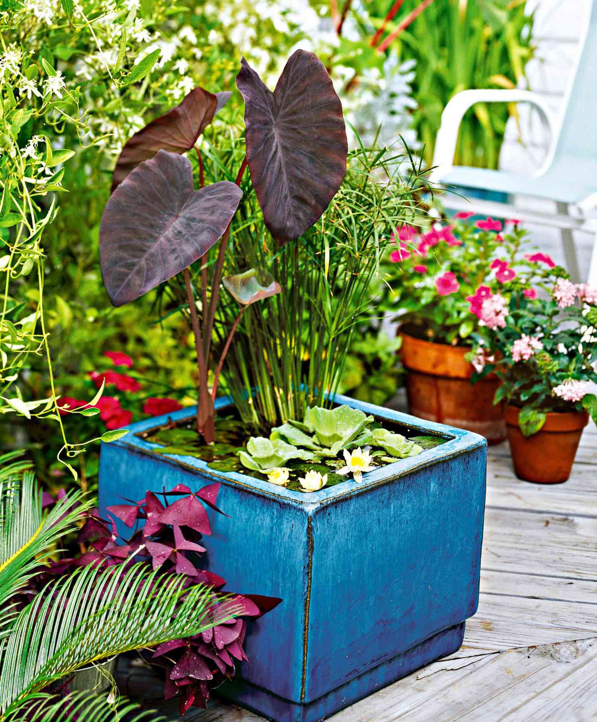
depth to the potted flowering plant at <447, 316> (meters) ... 2.71
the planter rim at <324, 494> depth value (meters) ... 1.76
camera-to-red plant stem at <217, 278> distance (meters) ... 1.94
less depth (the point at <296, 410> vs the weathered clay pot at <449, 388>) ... point at <296, 410>
